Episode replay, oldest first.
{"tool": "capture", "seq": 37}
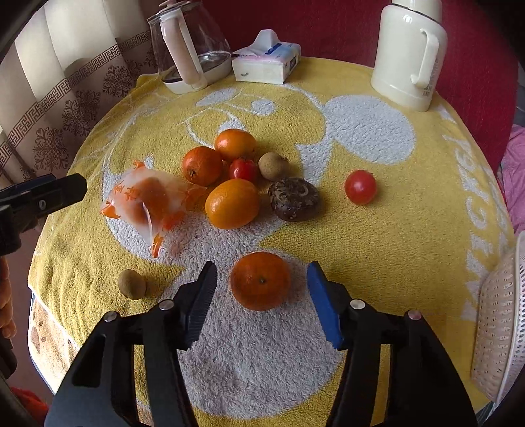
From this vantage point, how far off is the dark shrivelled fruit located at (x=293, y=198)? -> 15.1 centimeters
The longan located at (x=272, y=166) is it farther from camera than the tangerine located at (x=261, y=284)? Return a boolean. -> true
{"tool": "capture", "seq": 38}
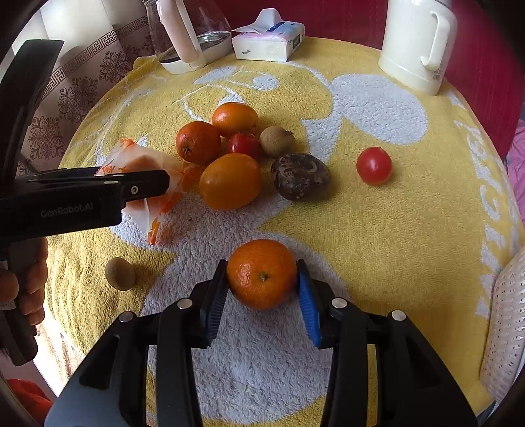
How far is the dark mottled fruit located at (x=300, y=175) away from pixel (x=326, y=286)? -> 7.1 centimeters
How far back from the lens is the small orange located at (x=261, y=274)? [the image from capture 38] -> 9.8 centimeters
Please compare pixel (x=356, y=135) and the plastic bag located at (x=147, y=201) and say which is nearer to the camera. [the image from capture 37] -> the plastic bag located at (x=147, y=201)
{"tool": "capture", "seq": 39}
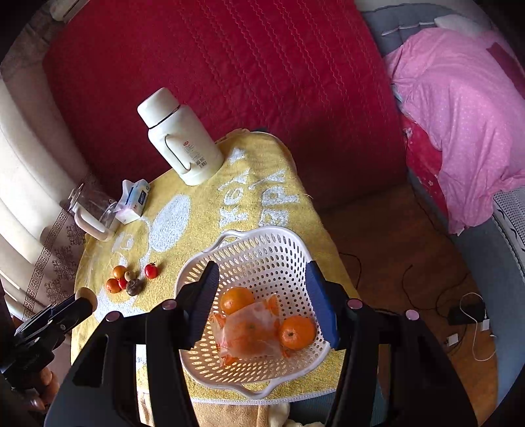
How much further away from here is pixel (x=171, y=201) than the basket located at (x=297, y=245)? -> 28.7 centimeters
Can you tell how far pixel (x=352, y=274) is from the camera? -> 86.2 centimeters
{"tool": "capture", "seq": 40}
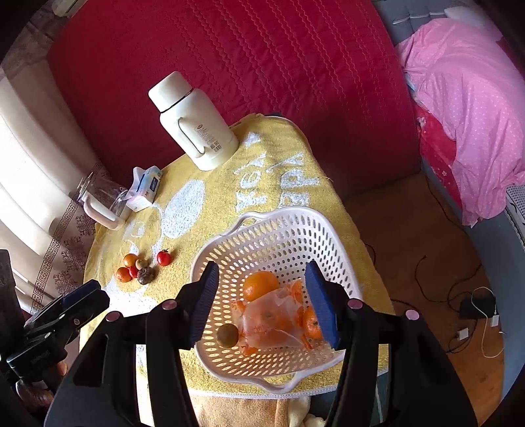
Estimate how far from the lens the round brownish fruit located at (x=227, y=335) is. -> 18.6 centimeters
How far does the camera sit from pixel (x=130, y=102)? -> 77.3 centimeters
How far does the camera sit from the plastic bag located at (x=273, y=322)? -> 18.0 centimeters
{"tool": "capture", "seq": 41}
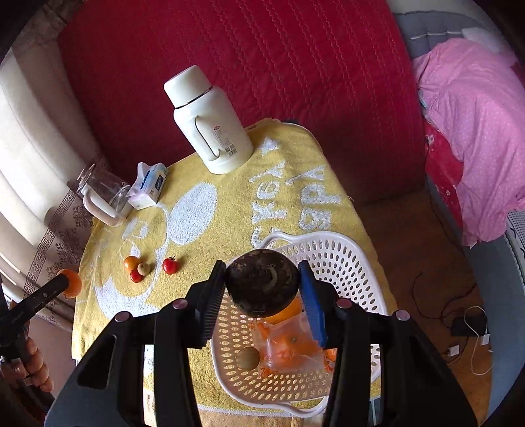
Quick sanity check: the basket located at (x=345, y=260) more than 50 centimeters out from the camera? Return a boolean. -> false
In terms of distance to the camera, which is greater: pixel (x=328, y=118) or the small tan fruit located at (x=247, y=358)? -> pixel (x=328, y=118)
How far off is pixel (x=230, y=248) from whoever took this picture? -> 32.8 centimeters
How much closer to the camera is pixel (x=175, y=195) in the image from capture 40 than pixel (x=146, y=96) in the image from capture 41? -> 26.9 centimeters
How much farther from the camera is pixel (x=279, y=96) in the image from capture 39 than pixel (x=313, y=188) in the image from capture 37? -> 62.9 centimeters
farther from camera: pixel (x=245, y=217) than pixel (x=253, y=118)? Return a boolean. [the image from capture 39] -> false
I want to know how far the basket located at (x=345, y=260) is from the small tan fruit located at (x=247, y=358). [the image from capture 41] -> 14.8 centimeters
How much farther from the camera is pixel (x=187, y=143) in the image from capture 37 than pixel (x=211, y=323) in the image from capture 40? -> 3.8 centimeters
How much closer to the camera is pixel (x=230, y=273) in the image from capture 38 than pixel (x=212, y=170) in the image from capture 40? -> 35.8 centimeters
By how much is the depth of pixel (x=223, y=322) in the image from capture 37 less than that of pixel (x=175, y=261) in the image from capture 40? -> 22.0 centimeters
